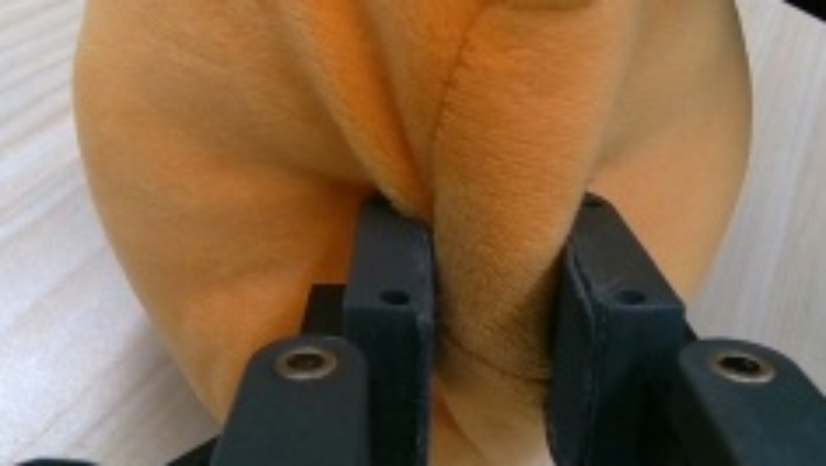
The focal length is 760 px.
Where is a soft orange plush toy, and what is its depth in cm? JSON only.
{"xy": [414, 12], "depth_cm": 7.5}
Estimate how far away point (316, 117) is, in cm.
8.7
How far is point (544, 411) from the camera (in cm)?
9.5
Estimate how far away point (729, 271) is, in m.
0.23
